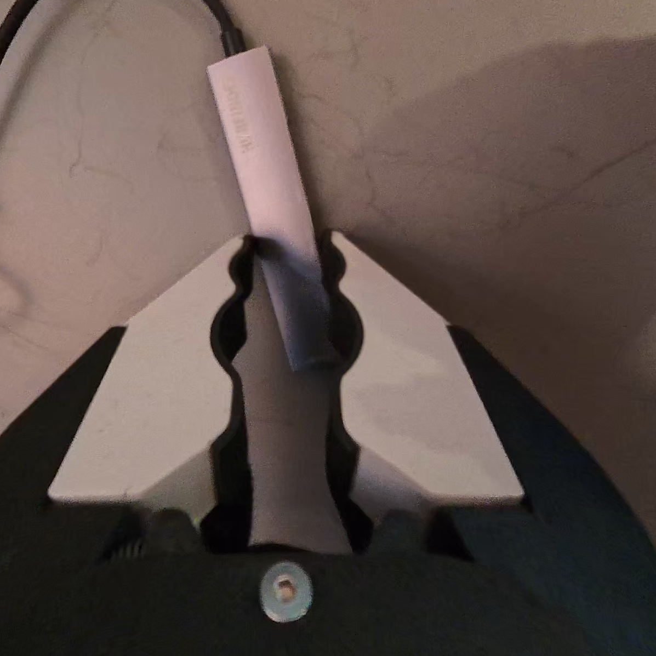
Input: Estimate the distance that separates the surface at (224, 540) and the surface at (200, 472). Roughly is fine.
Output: roughly 5 in
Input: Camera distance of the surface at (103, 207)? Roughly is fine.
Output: roughly 6 in
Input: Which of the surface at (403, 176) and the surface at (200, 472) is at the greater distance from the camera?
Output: the surface at (403, 176)
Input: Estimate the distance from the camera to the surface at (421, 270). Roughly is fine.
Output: roughly 6 in
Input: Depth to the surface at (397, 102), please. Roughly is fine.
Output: roughly 6 in
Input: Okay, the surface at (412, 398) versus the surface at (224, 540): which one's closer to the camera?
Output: the surface at (412, 398)
